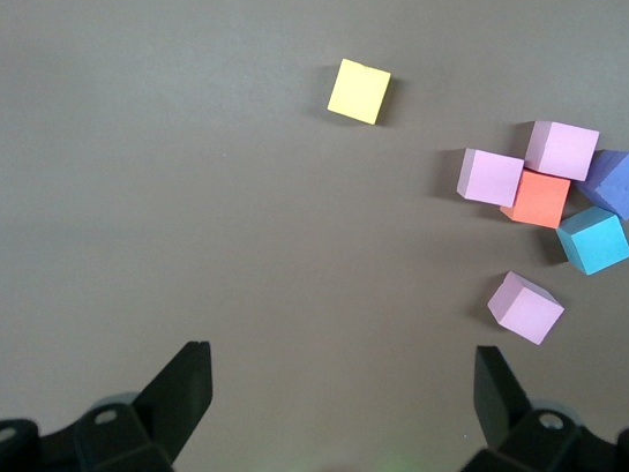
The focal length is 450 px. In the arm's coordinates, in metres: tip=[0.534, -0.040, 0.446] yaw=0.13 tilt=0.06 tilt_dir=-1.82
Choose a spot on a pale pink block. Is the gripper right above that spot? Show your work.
Pale pink block: pixel (489, 177)
Where the gripper would land: (371, 199)
Error right in the image ≈ 0.146 m
Error up in the image ≈ 0.033 m
Image right, in the arm's axes = (cos(yaw), sin(yaw)) = (cos(0.13), sin(0.13)) = (0.992, 0.130)
Image up, in the arm's axes = (-sin(yaw), cos(yaw)) = (-0.130, 0.992)
Move = error right · image right + error up · image up = 0.146 · (0.992, 0.130) + 0.033 · (-0.130, 0.992) = (0.141, 0.052) m
Goal = tip + move = (0.534, -0.040) + (0.141, 0.052) = (0.675, 0.012) m
Distance to move = √(0.141² + 0.052²) = 0.150 m
Lined up (within 0.02 m)? 0.150 ≥ 0.02, so no
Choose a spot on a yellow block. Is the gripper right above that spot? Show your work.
Yellow block: pixel (359, 90)
Where the gripper would land: (371, 199)
Error right in the image ≈ -0.010 m
Error up in the image ≈ 0.139 m
Image right, in the arm's axes = (cos(yaw), sin(yaw)) = (cos(0.13), sin(0.13)) = (0.992, 0.130)
Image up, in the arm's axes = (-sin(yaw), cos(yaw)) = (-0.130, 0.992)
Move = error right · image right + error up · image up = -0.010 · (0.992, 0.130) + 0.139 · (-0.130, 0.992) = (-0.028, 0.137) m
Goal = tip + move = (0.534, -0.040) + (-0.028, 0.137) = (0.506, 0.097) m
Distance to move = √((-0.028)² + 0.137²) = 0.140 m
Lined up (within 0.02 m)? 0.140 ≥ 0.02, so no
